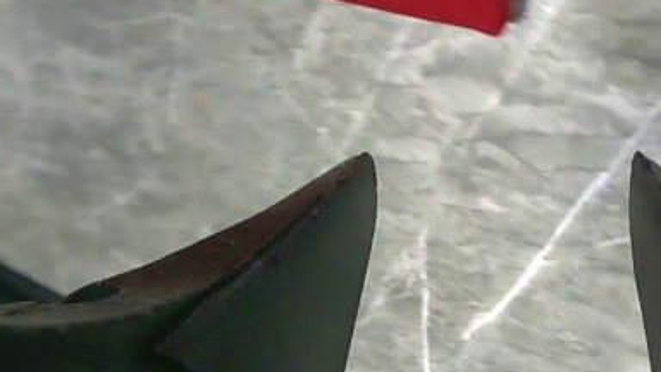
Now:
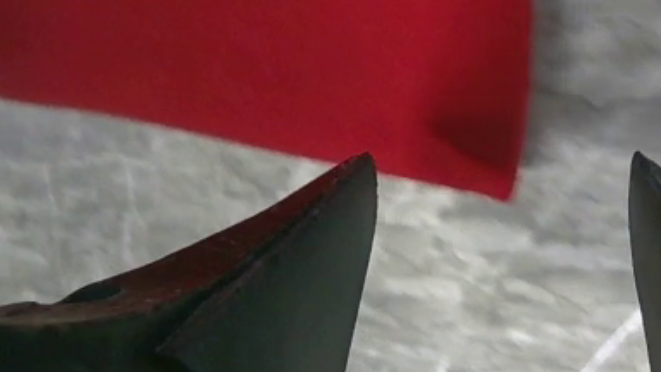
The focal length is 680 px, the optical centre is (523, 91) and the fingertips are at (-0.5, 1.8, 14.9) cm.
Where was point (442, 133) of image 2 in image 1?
out of view
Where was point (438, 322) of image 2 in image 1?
[419, 189]
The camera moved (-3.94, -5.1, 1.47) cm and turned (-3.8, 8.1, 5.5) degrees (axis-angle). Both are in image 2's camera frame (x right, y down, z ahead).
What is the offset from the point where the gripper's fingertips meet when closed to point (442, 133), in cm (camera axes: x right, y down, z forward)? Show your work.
Match in image 1: out of view, so can't triangulate
Depth by eye ≈ 17.4 cm
Right of the camera = (x − centre x) × depth / focal length = (442 − 523) × 17.4 / 680 = -2.1 cm
Down from the camera = (y − centre y) × depth / focal length = (133 − 91) × 17.4 / 680 = 1.1 cm
From the fingertips = (right, down, depth) − fingertips = (-2.1, 1.1, 17.4) − (-0.5, 1.8, 14.9) = (-1.6, -0.7, 2.5) cm
Between the fingers? no
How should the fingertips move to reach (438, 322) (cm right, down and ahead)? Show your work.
Match in image 1: (419, 189)
Lens distortion: small
Corrected for the turn = (419, 189) rotated by (3.8, -8.1, -5.5) degrees = (327, 160)
Parallax in y = 160 − 322 = -162 px
Pixels from centre = 160 − 91 = 69 px
Depth = (focal length × move down − pixels from centre × move ahead) / parallax = (680 × (-5.1) − 69 × 1.47) / (-162) = (-3468 − 101.43) / (-162) = -3569.43 / (-162) = 22.0 cm
Right of the camera = (x − centre x) × depth / focal length = (438 − 523) × 22.0 / 680 = -2.8 cm
Down from the camera = (y − centre y) × depth / focal length = (322 − 91) × 22.0 / 680 = 7.5 cm
From the fingertips = (right, down, depth) − fingertips = (-2.8, 7.5, 22.0) − (-0.5, 1.8, 14.9) = (-2.3, 5.7, 7.1) cm
Between the fingers? no
